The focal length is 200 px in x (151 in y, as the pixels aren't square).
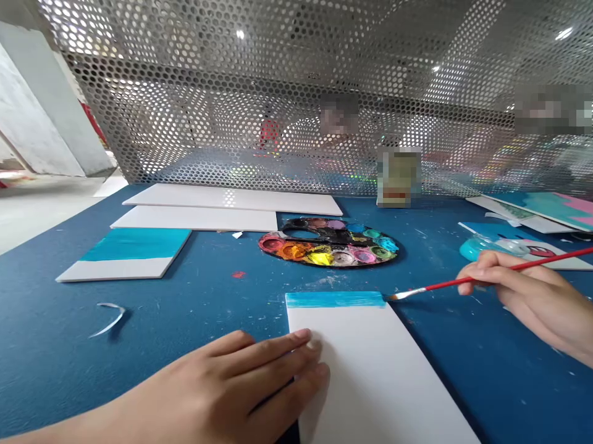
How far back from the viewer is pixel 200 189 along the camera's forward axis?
0.440 metres

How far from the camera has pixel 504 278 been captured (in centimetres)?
17.2

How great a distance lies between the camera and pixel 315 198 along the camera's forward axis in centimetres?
47.1

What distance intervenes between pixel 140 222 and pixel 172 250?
0.104m

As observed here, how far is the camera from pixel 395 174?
1.621ft

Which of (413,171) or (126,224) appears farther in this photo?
(413,171)

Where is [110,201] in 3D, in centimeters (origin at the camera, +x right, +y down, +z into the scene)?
(-32.2, -4.6, 34.8)

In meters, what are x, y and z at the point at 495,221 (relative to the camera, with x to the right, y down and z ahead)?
(0.479, -0.001, 0.479)

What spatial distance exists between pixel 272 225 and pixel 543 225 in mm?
604

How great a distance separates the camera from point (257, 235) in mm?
313

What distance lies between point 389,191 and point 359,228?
8.23 inches

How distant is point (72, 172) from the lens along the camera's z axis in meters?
2.200

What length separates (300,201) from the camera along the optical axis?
44.2cm

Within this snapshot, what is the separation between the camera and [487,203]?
0.553 meters

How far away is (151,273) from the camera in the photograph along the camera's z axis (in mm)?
221

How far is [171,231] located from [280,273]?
0.186m

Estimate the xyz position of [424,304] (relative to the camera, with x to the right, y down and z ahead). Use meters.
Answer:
(0.147, 0.125, 0.227)

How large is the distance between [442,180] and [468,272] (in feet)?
1.776

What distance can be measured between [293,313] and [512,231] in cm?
53.1

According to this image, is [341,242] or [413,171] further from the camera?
[413,171]
